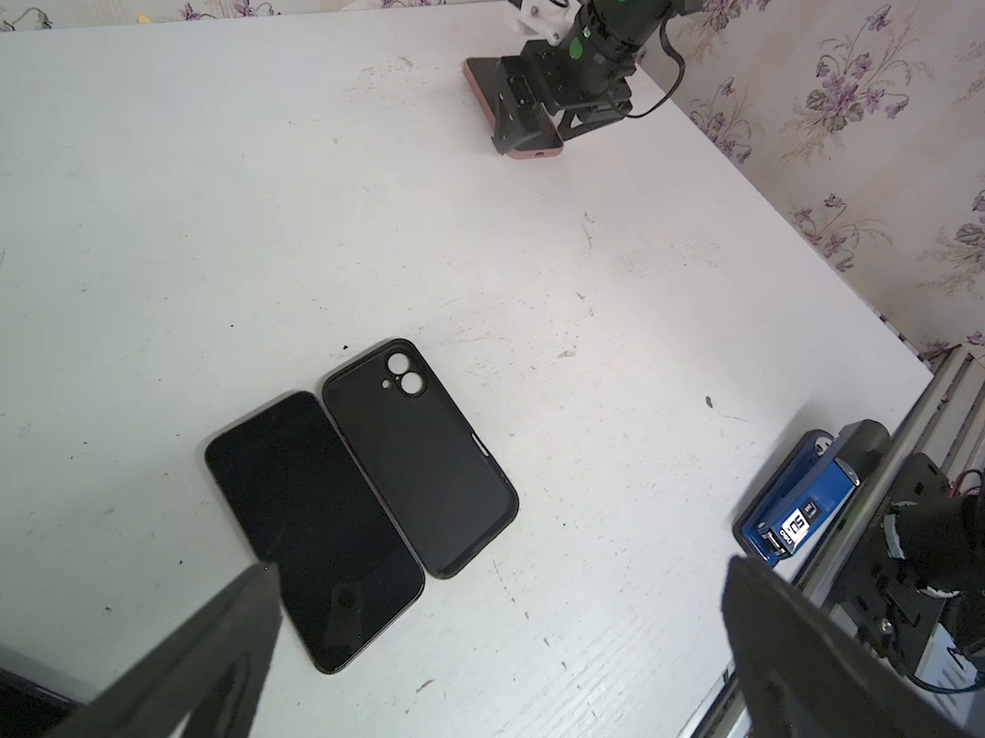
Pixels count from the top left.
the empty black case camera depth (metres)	0.318
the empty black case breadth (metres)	0.077
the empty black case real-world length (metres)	0.154
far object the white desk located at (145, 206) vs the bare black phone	white desk
